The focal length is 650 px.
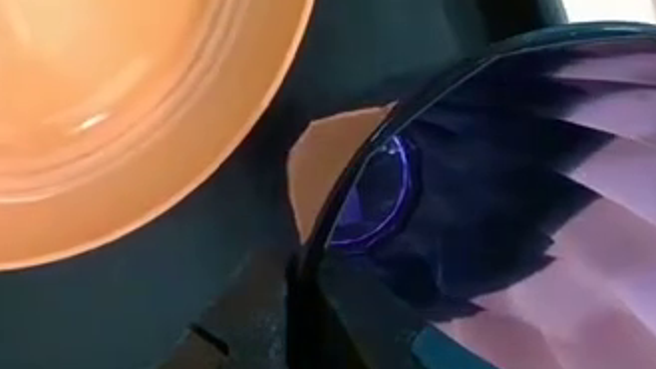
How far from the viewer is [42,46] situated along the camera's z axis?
9.28 inches

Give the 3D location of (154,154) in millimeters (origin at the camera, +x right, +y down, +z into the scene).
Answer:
(-64, -11, 233)

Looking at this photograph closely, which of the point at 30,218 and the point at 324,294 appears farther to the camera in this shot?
the point at 30,218

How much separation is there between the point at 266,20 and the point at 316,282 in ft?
0.515

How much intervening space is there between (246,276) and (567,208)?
0.083 meters

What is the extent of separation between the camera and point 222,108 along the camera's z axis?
0.229 metres

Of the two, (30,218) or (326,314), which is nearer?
(326,314)

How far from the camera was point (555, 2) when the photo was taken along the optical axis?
0.864 ft

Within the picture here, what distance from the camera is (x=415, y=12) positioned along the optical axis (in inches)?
10.50

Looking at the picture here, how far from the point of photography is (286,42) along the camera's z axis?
0.224 meters

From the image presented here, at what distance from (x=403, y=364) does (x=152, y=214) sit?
16.5 centimetres

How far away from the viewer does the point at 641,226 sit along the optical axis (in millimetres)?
143

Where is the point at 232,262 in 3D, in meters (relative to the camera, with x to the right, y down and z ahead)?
(-0.040, 0.032, 0.264)

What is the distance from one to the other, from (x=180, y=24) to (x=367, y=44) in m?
0.075

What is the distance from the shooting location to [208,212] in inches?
10.21

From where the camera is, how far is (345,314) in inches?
3.15

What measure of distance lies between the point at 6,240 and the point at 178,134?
72mm

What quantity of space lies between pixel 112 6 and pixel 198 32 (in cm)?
3.5

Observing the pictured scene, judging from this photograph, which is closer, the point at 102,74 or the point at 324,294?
the point at 324,294

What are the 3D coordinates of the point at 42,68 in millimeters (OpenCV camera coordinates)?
(-110, -45, 237)

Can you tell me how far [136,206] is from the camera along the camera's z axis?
222mm
